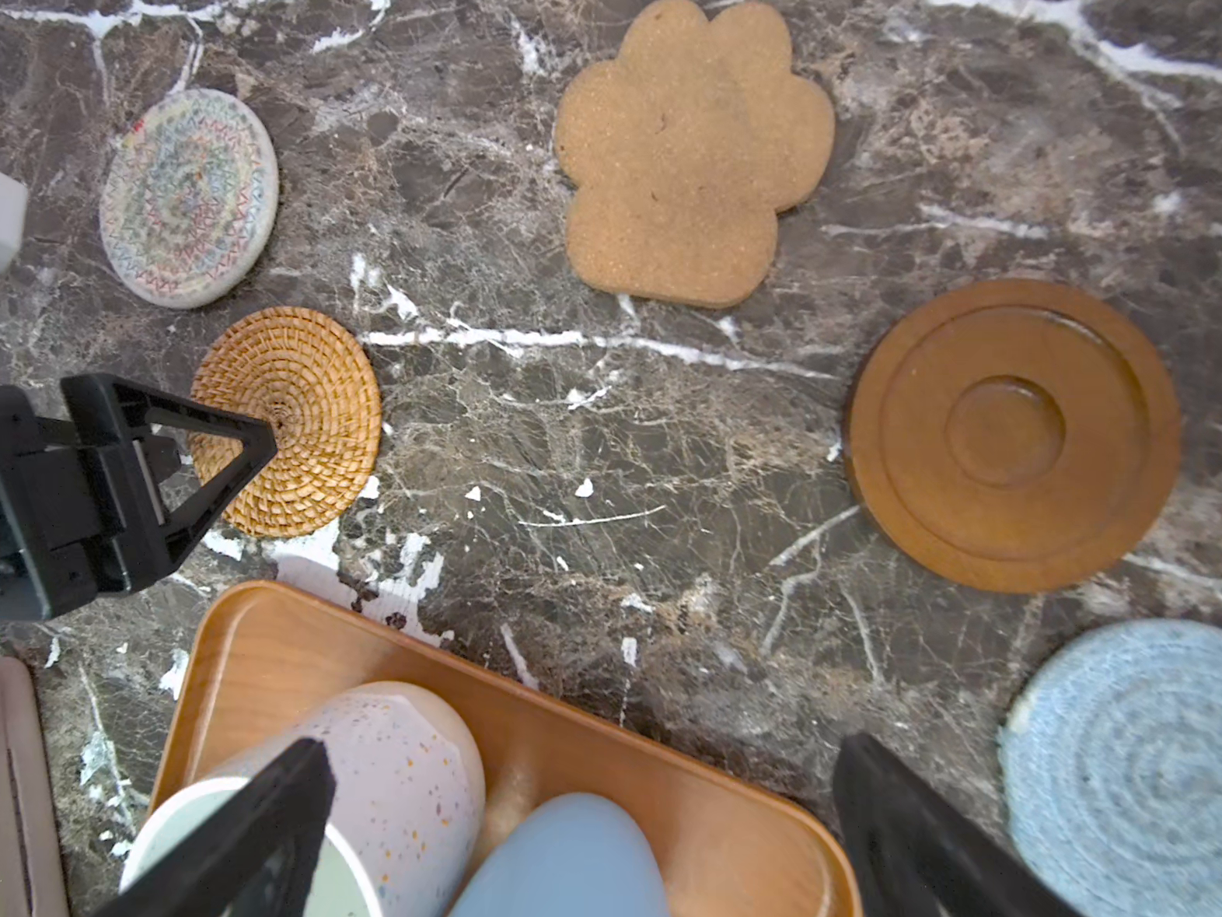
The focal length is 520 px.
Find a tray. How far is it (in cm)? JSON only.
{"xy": [752, 863], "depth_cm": 21.2}
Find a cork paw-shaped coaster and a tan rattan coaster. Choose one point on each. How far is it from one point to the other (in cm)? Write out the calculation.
Cork paw-shaped coaster: at (695, 134), depth ≈ 22.4 cm
Tan rattan coaster: at (285, 367), depth ≈ 25.7 cm
Gap in the image plane ≈ 21.2 cm
Depth gap = 25.7 − 22.4 = 3.3 cm
Total distance = √(gap in the image plane² + depth gap²) = √(21.2² + 3.3²) = 21.5 cm
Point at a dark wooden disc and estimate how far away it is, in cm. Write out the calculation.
Position in the image: (1016, 410)
Opposite edges: (1013, 280), (1013, 591)
Apparent span = 591 − 280 = 311 px
Actual span ≈ 10.8 cm
Depth = focal length × actual span / apparent span = 520 × 10.8 / 311 = 18.1 cm
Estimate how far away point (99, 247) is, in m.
0.287
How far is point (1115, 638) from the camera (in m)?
0.191
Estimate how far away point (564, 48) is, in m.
0.243
